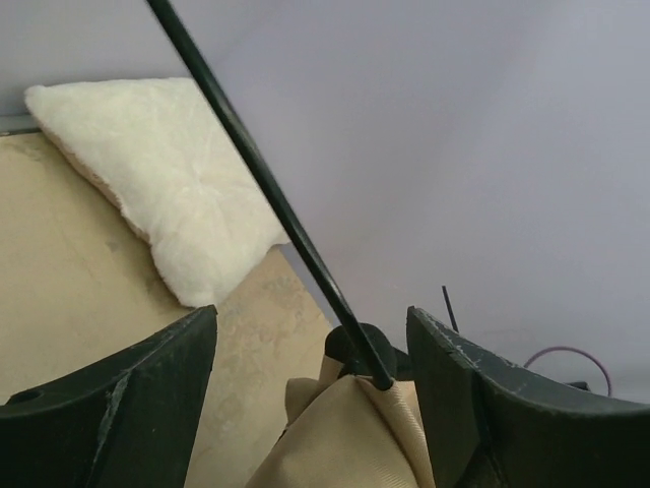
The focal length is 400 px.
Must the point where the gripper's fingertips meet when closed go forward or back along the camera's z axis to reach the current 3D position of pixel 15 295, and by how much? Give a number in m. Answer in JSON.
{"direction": "forward", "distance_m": 0.268}

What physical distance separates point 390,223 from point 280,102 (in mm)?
317

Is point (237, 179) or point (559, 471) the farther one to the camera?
point (237, 179)

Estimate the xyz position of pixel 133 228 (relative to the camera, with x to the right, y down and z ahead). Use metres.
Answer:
(-0.268, -0.026, 0.533)

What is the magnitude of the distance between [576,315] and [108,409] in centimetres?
84.0

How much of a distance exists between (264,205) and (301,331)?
0.873 ft

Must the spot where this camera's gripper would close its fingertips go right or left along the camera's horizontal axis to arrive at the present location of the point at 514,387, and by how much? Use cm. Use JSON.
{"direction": "right", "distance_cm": 4.2}

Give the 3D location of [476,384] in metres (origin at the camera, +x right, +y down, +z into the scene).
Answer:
(0.029, 0.027, 0.078)

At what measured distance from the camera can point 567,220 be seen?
2.239ft

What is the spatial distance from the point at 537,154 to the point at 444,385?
26.43 inches

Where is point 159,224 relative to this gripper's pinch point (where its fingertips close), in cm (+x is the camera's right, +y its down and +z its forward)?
(-22.0, -5.5, 37.7)

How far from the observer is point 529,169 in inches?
26.43

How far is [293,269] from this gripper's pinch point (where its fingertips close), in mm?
720

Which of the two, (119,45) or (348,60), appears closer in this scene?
(119,45)

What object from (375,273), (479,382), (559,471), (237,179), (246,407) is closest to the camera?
(559,471)

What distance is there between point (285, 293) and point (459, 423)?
28.67 inches

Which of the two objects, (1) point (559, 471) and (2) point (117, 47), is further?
(2) point (117, 47)

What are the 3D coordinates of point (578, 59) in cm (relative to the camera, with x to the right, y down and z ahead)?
(37.2, -28.3, 59.0)

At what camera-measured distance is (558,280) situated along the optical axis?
0.73m

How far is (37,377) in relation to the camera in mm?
399

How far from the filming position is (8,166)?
1.549 feet

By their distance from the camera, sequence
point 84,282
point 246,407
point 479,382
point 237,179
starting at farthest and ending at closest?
point 237,179, point 246,407, point 84,282, point 479,382

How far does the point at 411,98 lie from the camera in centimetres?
69.0

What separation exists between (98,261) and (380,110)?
515mm

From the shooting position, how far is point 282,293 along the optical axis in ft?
2.61

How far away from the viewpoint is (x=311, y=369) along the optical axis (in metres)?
0.76

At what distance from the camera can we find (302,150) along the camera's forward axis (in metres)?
0.79
